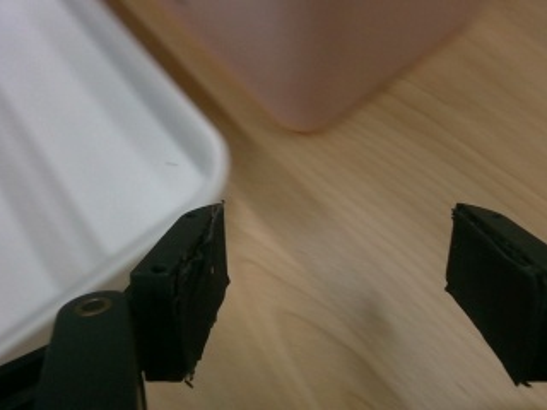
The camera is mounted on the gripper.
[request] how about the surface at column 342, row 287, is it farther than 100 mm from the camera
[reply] yep
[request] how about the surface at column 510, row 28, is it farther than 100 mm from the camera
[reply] yep
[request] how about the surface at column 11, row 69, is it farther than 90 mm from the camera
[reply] yep
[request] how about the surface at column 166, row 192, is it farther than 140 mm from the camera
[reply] yep
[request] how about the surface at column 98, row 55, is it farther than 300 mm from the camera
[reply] nope
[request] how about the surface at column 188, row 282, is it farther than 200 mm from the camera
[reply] nope
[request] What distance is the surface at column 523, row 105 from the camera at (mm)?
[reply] 181 mm
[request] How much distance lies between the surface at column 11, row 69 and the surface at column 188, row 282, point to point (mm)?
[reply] 207 mm
